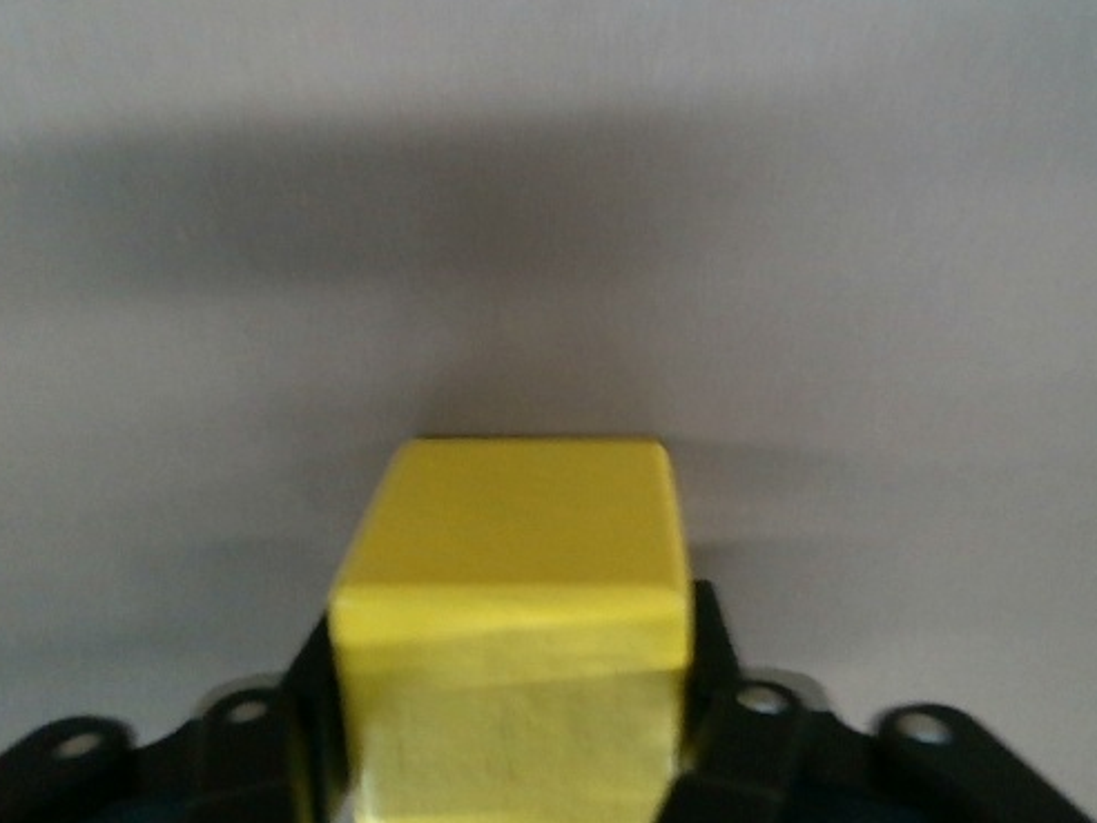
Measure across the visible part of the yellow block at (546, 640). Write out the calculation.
Actual span ≈ 4.9 cm
Edges: (333, 640), (687, 640)
Span in the image = 687 − 333 = 354 px
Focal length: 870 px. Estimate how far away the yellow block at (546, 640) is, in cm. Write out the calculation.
Distance from the camera = focal length × actual span ÷ span in the image = 870 × 4.9 ÷ 354 = 12.0 cm
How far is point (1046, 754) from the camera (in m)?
0.187
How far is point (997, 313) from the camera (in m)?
0.158
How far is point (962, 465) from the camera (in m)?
0.167
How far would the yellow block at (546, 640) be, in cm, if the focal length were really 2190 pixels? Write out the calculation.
Distance from the camera = focal length × actual span ÷ span in the image = 2190 × 4.9 ÷ 354 = 30.3 cm
